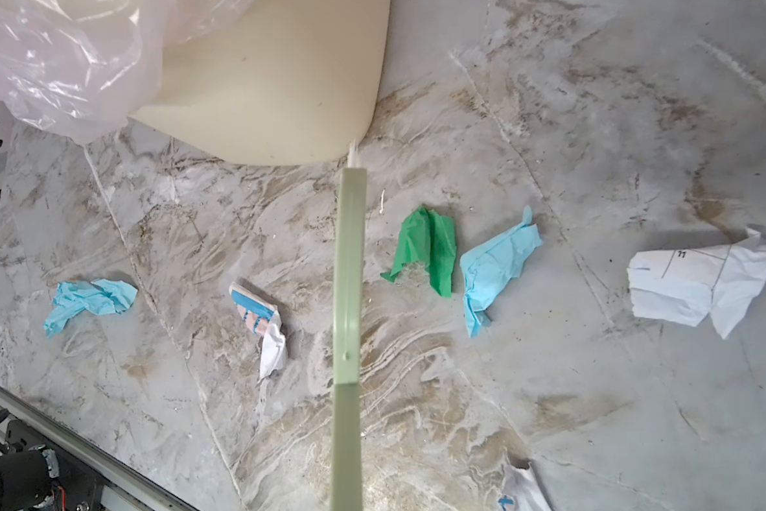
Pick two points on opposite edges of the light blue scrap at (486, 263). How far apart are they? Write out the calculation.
Physical span ≈ 3.4 cm
Edge pixels: (468, 251), (511, 279)
Span in pixels = √((511 − 468)² + (279 − 251)²) = 51 px
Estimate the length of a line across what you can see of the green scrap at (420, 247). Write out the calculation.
Physical span ≈ 4.4 cm
Edge pixels: (399, 241), (455, 257)
Span in pixels = √((455 − 399)² + (257 − 241)²) = 58 px
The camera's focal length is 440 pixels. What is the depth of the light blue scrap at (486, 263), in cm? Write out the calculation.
Depth = focal length × physical span ÷ span in pixels = 440 × 3.4 ÷ 51 = 29.3 cm
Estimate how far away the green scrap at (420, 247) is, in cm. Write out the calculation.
Depth = focal length × physical span ÷ span in pixels = 440 × 4.4 ÷ 58 = 33.4 cm
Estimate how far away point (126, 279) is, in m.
0.507
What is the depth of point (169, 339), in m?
0.470
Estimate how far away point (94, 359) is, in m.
0.528
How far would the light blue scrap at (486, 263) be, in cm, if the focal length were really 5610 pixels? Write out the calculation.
Depth = focal length × physical span ÷ span in pixels = 5610 × 3.4 ÷ 51 = 374.0 cm
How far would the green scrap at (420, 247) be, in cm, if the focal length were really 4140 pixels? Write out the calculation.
Depth = focal length × physical span ÷ span in pixels = 4140 × 4.4 ÷ 58 = 314.1 cm
